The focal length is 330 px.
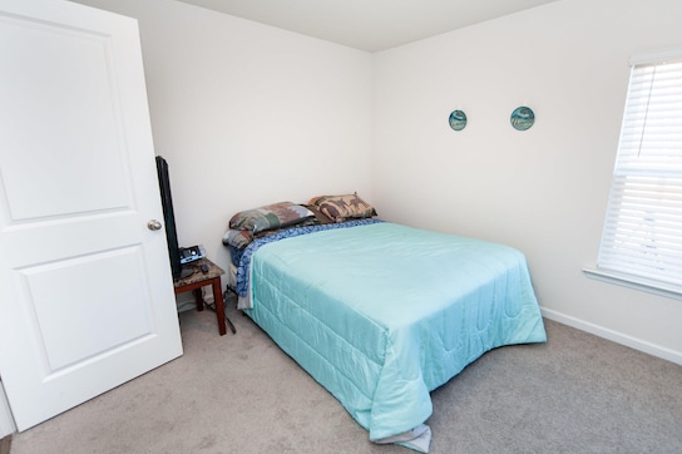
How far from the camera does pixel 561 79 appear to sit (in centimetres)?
225

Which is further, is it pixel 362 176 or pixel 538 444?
pixel 362 176

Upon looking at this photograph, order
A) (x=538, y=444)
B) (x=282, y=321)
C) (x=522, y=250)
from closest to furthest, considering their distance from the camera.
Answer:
(x=538, y=444) < (x=282, y=321) < (x=522, y=250)

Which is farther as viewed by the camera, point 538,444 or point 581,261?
point 581,261

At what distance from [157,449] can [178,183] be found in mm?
1802

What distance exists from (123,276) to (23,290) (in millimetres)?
391

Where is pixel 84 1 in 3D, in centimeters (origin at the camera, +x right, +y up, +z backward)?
(-160, 142, -218)

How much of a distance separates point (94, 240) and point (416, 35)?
297 centimetres

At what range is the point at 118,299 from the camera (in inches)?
76.2

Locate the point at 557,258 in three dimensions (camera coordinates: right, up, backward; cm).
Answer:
(169, -25, -246)

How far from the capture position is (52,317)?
5.73ft

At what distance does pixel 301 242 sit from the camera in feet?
8.32

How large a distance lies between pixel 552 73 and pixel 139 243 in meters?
2.95

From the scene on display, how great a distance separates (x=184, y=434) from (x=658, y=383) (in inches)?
104

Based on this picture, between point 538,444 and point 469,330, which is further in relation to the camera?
point 469,330

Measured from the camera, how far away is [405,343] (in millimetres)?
1449

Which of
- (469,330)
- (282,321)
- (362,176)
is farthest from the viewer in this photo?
(362,176)

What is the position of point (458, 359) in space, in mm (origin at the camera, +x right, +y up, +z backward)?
(665, -744, -1822)

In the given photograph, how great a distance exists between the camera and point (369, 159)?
3.91 metres

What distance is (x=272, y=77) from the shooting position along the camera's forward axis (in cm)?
303

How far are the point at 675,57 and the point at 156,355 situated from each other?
3.56 meters

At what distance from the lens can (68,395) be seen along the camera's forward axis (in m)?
1.83

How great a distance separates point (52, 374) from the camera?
70.2 inches
